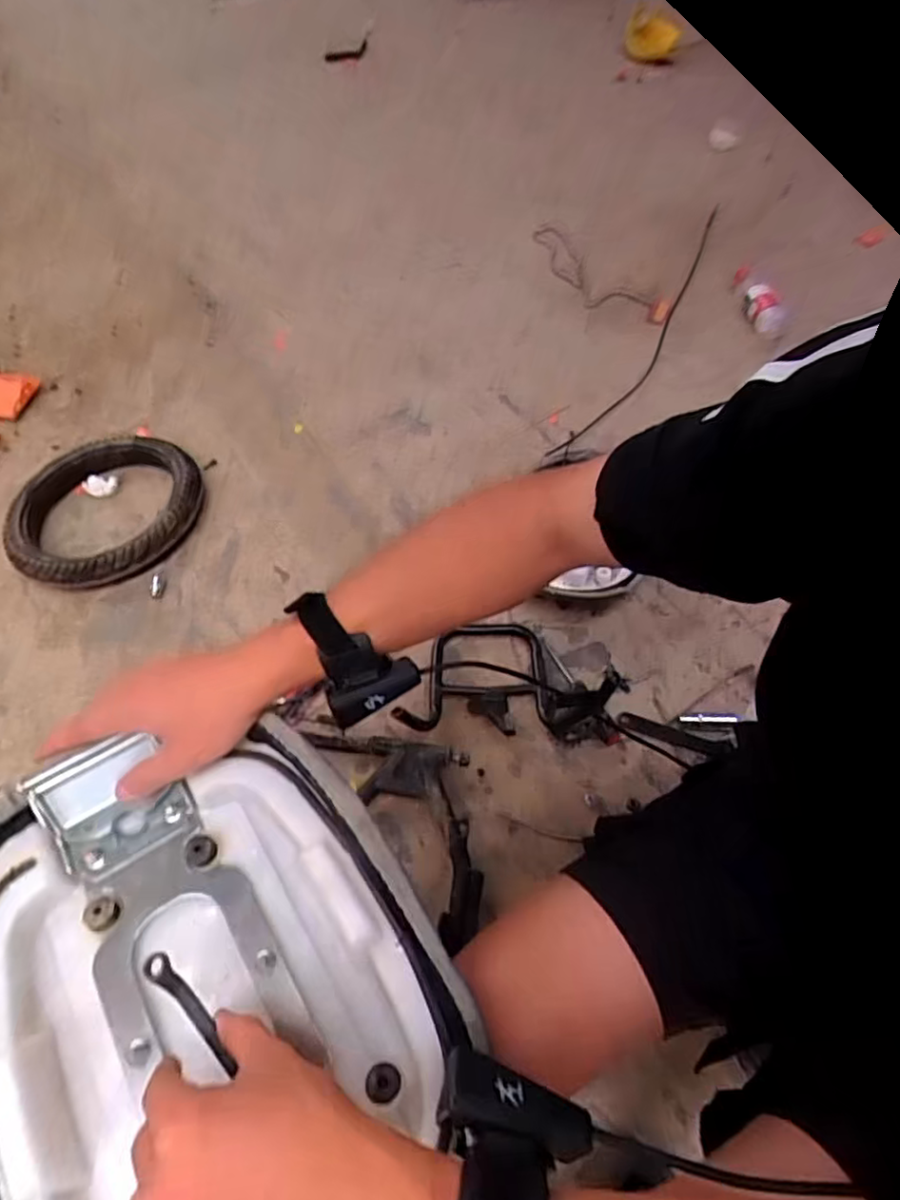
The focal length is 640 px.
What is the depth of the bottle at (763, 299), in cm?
144.3
